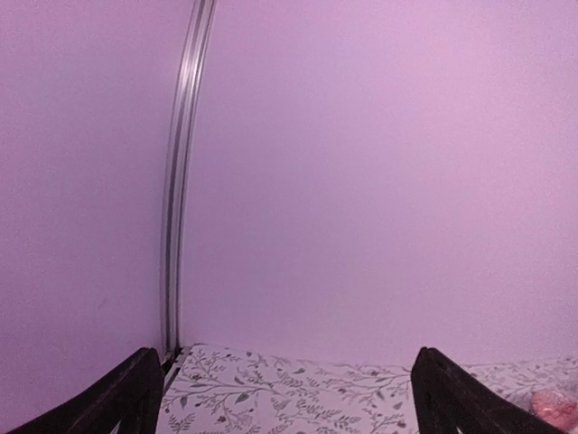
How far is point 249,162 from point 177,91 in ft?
0.585

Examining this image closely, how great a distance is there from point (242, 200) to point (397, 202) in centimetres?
27.3

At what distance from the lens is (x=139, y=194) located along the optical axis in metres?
0.419

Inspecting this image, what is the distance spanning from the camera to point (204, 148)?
52.0cm

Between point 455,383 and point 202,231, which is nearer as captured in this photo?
point 455,383

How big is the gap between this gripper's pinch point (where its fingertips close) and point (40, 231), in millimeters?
262

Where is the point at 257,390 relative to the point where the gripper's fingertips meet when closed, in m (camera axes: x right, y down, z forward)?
(-0.049, 0.249, 0.370)

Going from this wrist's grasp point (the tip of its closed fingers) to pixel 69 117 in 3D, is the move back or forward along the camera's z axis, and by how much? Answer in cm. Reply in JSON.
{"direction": "forward", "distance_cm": 14.4}

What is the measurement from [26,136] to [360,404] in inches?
22.91

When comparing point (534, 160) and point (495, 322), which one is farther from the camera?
point (495, 322)

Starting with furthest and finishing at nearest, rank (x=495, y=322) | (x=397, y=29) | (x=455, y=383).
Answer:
(x=495, y=322) > (x=397, y=29) > (x=455, y=383)

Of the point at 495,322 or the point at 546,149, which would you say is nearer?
the point at 546,149

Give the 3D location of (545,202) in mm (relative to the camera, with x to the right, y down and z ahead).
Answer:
(554, -22, 499)

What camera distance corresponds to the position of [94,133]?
285mm

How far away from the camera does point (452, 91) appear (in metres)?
0.481

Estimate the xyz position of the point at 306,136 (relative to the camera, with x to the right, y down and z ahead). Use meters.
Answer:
(0.034, -0.130, 0.509)

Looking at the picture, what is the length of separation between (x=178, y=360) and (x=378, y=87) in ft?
2.051

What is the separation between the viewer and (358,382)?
1.673 feet

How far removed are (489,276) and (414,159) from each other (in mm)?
293

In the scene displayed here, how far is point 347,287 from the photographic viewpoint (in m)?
0.545

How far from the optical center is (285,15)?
1.558 ft

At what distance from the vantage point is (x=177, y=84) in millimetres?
476

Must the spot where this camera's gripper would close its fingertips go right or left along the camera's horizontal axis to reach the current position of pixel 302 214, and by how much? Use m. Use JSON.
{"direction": "right", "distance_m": 0.028}

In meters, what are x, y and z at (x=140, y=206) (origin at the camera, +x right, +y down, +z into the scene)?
(-0.219, -0.010, 0.427)

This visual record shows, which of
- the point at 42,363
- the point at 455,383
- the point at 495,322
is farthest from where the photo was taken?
the point at 495,322

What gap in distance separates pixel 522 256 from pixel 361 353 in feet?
1.319

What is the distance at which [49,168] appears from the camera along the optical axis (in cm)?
22.3
